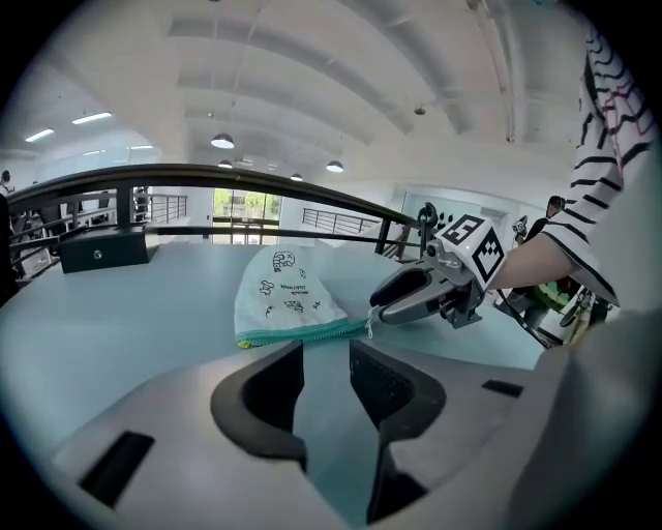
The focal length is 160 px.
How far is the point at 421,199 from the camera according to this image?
5158mm

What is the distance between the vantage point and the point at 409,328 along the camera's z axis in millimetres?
241

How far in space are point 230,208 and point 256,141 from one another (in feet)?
9.204

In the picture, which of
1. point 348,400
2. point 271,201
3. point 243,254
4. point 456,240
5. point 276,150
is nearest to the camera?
point 348,400

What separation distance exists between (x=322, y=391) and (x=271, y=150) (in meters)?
6.679

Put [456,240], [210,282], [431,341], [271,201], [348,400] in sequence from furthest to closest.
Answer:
1. [271,201]
2. [210,282]
3. [431,341]
4. [456,240]
5. [348,400]

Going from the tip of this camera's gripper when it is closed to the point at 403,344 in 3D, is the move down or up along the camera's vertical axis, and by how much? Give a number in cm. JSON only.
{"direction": "down", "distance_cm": 6.2}

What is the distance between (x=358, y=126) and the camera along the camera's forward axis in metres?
3.709

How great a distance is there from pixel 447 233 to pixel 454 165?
472.1 cm

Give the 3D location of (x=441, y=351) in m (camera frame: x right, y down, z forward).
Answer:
(0.170, 0.131, 0.192)

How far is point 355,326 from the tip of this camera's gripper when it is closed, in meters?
0.112

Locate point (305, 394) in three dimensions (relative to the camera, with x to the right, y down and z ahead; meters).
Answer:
(-0.022, 0.118, 0.118)

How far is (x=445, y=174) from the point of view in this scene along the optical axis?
10.340 feet

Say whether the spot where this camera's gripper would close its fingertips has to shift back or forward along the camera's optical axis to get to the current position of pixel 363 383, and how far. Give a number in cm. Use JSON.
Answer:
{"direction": "back", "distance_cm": 3.0}

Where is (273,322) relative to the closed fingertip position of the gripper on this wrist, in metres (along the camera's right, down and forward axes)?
(-0.078, 0.017, 0.072)

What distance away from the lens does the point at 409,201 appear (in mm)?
5466

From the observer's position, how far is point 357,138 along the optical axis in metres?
4.193

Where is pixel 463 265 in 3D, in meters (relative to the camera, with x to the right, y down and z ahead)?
(0.178, 0.000, 0.170)

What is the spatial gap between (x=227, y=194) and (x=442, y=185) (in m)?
7.340

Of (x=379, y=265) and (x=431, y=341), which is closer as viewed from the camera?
(x=431, y=341)

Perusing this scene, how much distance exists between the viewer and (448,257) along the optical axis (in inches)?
7.45

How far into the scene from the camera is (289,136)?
4201 millimetres

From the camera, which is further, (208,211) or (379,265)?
(208,211)

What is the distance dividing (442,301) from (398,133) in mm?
5494

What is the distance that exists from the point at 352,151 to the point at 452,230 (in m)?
6.312

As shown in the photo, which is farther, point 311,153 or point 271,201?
point 271,201

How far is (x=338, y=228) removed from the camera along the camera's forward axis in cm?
586.6
